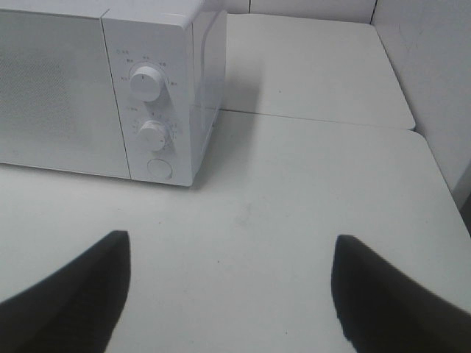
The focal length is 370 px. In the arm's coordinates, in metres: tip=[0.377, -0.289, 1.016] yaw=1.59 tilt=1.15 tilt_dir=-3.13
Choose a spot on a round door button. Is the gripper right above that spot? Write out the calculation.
Round door button: at (159, 168)
Where the gripper would land: below the image
Error right in the image ≈ -0.094 m
Error up in the image ≈ 0.301 m
Image right, in the arm's axes = (cos(yaw), sin(yaw)) = (cos(1.59), sin(1.59)) = (-0.019, 1.000)
Image up, in the arm's axes = (-sin(yaw), cos(yaw)) = (-1.000, -0.019)
Move = error right × image right + error up × image up = -0.094 × (-0.019, 1.000) + 0.301 × (-1.000, -0.019) = (-0.299, -0.100) m
Goal = tip + move = (0.377, -0.289) + (-0.299, -0.100) = (0.078, -0.389) m
Length of the move = √((-0.299)² + (-0.100)²) = 0.315 m
Lined up (within 0.02 m)? 0.315 ≥ 0.02, so no
